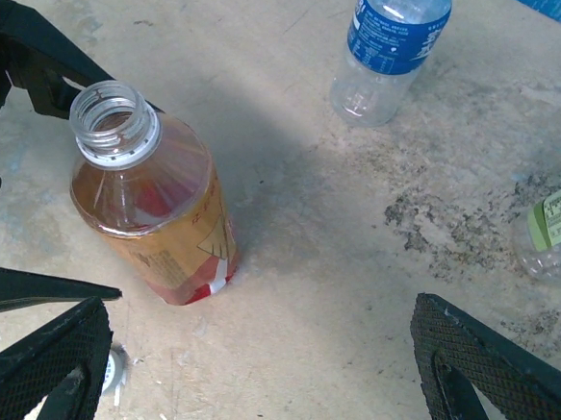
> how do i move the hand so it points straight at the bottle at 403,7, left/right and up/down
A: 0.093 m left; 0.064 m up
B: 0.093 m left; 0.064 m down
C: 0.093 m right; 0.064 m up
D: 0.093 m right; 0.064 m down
C
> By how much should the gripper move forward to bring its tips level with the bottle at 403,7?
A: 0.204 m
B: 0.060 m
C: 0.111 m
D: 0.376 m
A
